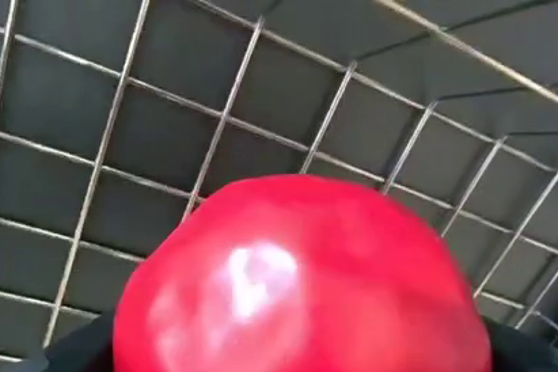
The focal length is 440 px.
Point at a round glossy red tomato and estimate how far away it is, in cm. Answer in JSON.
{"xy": [303, 364], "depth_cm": 5.9}
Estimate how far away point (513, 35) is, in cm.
14.1
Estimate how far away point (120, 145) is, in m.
0.137
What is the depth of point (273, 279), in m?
0.064
